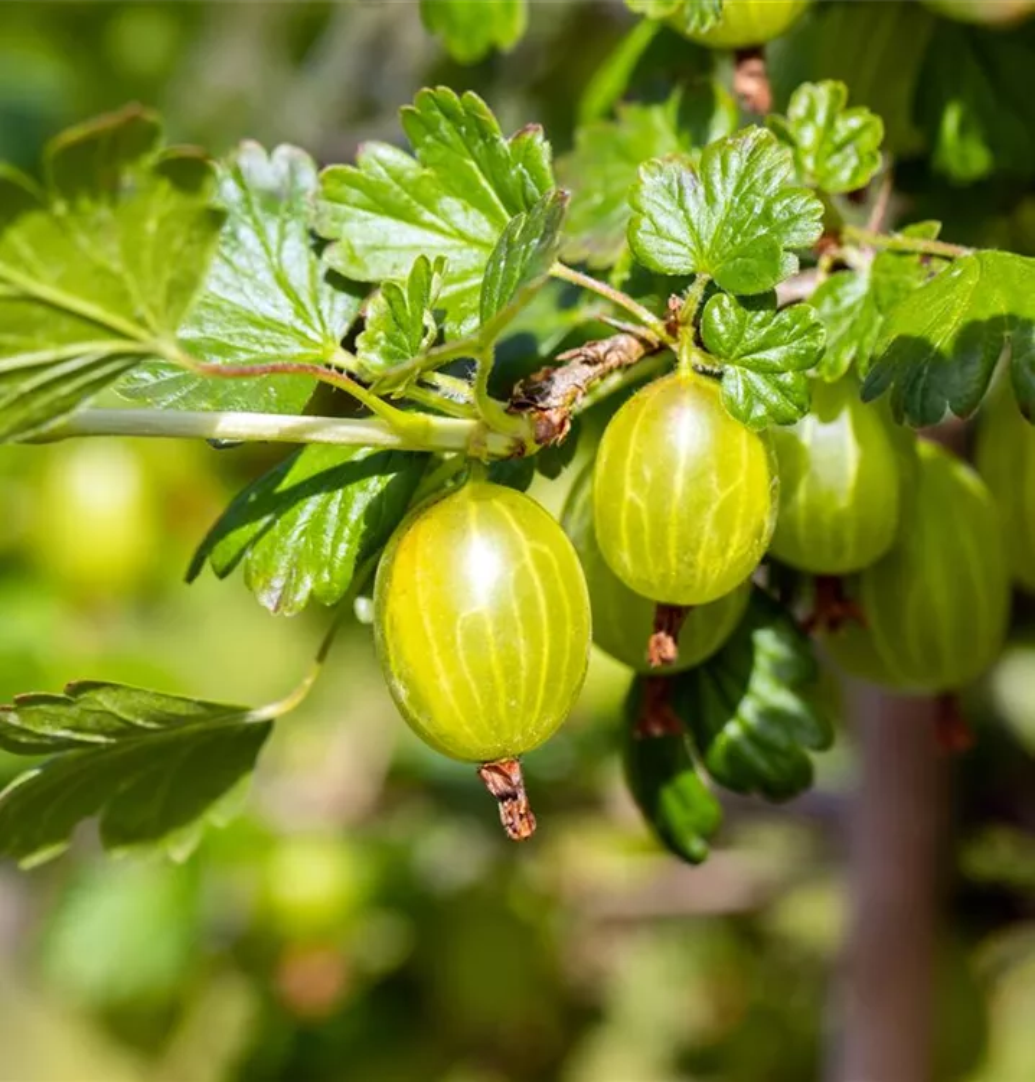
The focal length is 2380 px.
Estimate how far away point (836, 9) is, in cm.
24.3
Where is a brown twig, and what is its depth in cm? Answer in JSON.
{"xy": [574, 381], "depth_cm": 19.0}
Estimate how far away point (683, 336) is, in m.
0.192
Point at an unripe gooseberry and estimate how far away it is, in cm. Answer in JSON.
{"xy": [483, 622], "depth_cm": 18.1}
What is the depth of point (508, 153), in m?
0.202
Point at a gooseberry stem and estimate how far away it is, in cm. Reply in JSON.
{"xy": [904, 243], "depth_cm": 20.4}
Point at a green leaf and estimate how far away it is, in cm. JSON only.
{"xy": [257, 293], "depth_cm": 21.3}
